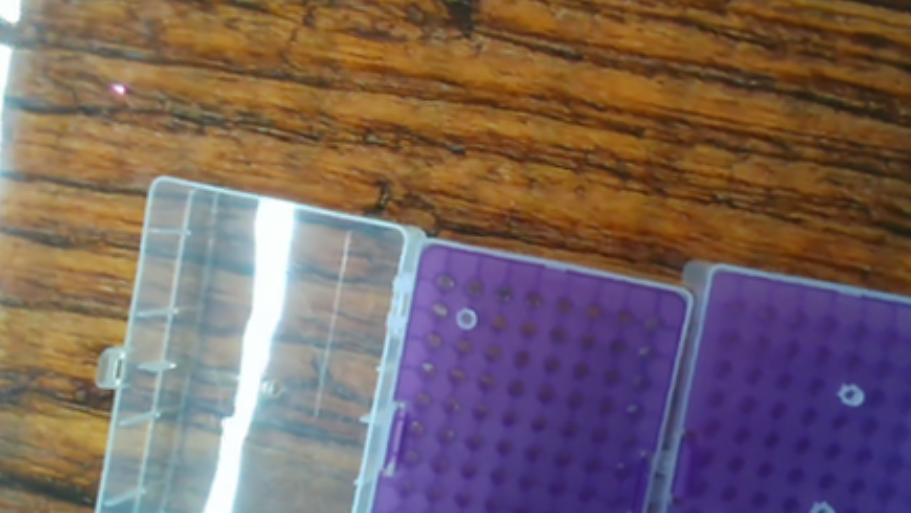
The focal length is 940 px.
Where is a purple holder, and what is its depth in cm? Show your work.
Position in the image: (541, 340)
Opposite edges: (396, 402), (656, 449)
Span in the image = √((656 - 396)² + (449 - 402)²) = 264 px
Physical span ≈ 7.8 cm
Distance = focal length × physical span / span in the image = 940 × 7.8 / 264 = 27.8 cm
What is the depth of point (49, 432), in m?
0.33
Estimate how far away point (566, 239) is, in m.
0.32
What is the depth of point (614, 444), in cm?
27.9
